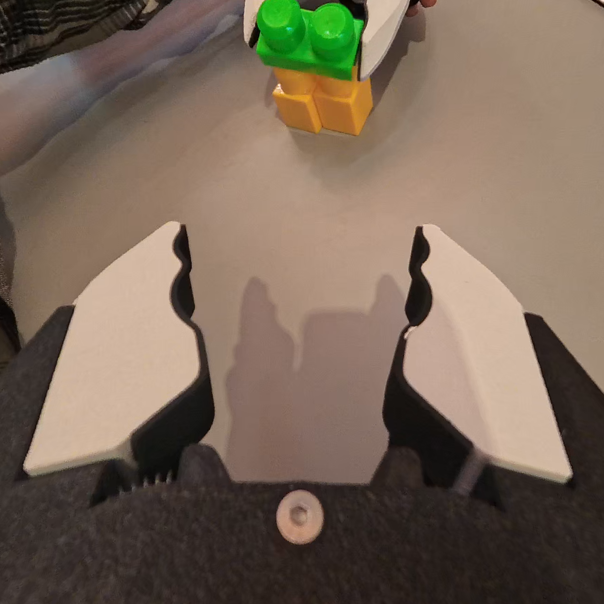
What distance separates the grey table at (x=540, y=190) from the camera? 24.3 centimetres.
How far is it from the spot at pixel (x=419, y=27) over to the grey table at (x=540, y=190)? 17.7 centimetres.
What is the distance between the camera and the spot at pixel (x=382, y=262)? 26.0 centimetres.
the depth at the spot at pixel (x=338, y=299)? 26.2 centimetres.
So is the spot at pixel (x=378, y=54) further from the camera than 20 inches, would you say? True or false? False.
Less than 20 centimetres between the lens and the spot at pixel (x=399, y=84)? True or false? False.
